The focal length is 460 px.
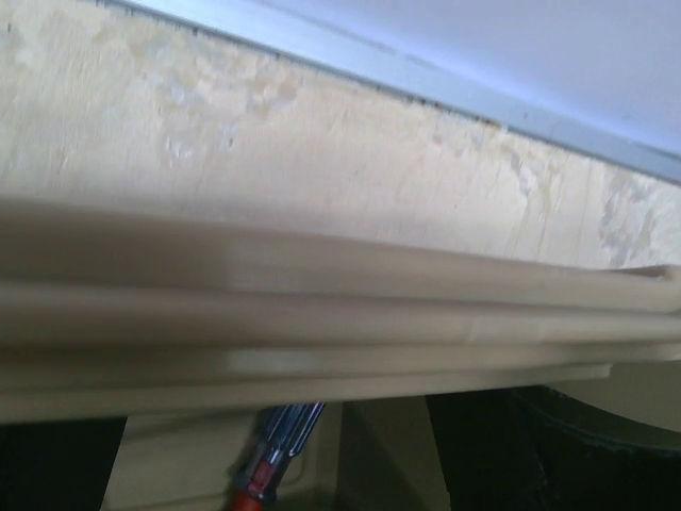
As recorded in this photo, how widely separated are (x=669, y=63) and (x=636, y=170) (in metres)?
0.16

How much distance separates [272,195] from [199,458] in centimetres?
12.4

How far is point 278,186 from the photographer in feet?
0.73

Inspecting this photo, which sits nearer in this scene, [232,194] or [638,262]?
[232,194]

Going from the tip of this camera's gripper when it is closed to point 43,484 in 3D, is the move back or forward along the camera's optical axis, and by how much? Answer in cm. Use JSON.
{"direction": "back", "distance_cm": 6.1}

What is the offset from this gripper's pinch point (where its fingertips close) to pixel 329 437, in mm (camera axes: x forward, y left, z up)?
(77, -14, -64)

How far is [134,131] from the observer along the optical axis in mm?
186

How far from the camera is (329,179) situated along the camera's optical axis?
0.24 metres

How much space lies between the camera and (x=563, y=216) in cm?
34.9

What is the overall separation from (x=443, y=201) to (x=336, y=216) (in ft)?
0.25

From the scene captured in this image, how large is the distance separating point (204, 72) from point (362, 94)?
0.09m

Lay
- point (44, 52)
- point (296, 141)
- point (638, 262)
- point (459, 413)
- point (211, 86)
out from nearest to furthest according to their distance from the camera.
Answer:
point (459, 413) < point (44, 52) < point (211, 86) < point (296, 141) < point (638, 262)

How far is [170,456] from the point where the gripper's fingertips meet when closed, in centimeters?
8.9

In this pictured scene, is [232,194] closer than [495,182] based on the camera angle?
Yes

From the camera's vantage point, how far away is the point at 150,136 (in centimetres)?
19.0

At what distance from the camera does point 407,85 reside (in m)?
0.27

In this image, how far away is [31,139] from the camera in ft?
0.54

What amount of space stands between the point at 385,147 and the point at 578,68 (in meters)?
0.12

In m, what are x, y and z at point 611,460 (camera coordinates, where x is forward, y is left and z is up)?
(0.061, -0.035, -0.026)

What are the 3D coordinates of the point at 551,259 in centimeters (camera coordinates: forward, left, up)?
(34.2, -15.2, -0.3)

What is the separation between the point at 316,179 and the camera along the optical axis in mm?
234

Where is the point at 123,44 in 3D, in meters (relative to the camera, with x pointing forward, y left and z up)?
(0.184, 0.091, 0.088)

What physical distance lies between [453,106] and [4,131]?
23.7 centimetres

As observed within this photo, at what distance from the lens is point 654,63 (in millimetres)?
267

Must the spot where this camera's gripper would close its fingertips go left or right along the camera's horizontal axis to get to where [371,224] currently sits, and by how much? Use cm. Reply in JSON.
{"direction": "right", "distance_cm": 3.6}

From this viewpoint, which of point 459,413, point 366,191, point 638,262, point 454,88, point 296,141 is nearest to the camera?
point 459,413

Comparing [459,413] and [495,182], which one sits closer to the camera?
[459,413]
